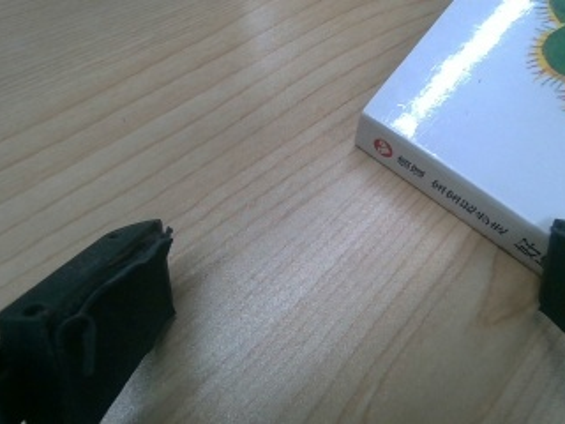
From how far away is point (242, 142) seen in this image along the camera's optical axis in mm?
123

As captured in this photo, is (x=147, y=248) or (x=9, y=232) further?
(x=9, y=232)

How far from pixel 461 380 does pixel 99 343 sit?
79 millimetres

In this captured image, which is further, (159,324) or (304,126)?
(304,126)

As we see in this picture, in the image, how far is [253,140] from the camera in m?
0.123

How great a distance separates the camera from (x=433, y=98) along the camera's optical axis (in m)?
0.108

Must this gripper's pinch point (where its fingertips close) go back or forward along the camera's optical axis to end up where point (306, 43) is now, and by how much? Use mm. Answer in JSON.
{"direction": "forward", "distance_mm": 30}

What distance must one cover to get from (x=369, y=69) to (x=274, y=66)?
34 mm

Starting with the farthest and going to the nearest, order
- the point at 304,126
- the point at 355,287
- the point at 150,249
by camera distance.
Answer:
the point at 304,126 > the point at 355,287 > the point at 150,249

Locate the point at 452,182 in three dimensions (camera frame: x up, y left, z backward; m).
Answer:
(0.008, -0.047, -0.102)

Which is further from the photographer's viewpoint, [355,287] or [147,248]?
[355,287]

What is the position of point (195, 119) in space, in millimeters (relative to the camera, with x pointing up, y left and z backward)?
(30, 28, -127)

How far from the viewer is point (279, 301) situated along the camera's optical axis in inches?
3.92

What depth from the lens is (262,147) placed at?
0.399ft

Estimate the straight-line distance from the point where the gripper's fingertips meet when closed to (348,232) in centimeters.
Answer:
0.5

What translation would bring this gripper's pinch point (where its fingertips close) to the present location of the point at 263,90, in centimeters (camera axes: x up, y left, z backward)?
(4.9, 2.5, -2.0)

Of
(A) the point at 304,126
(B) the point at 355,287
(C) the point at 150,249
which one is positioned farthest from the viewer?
(A) the point at 304,126

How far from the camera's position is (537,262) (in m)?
0.097

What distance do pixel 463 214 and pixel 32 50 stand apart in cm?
15.6

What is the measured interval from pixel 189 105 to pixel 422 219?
0.274 ft

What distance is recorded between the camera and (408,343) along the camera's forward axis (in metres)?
0.093

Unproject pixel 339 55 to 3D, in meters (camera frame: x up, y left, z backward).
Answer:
(0.057, -0.021, -0.139)

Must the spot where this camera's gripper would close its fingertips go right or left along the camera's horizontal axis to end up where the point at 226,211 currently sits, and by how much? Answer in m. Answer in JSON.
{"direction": "left", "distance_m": 0.035}

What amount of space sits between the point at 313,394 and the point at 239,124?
8.3 centimetres

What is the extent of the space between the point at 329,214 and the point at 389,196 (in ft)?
0.063

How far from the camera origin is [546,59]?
0.363 feet

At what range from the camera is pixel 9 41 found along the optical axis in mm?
145
